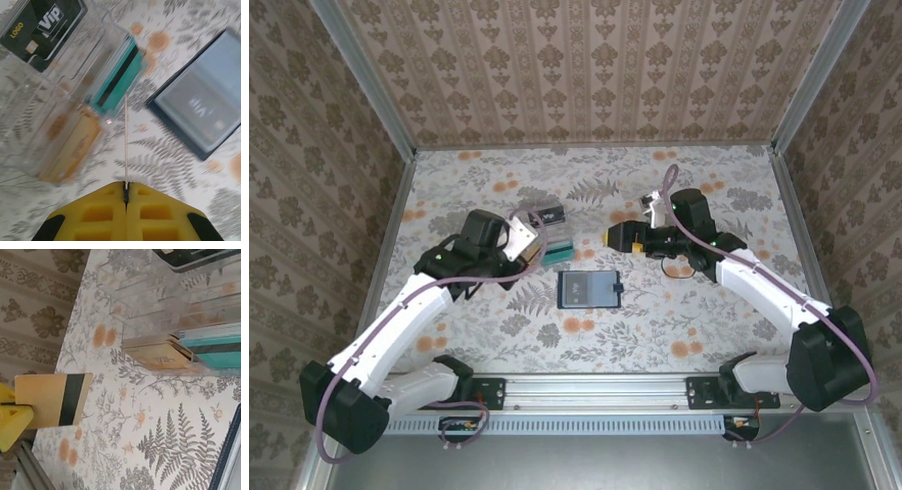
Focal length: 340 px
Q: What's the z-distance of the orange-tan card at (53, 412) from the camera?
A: 11.0 in
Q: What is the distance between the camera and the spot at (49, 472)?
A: 24.4 in
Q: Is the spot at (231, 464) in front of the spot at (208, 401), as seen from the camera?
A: yes
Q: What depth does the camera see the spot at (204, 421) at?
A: 13.2 in
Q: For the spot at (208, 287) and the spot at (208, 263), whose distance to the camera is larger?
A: the spot at (208, 287)
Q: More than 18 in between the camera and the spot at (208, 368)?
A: no
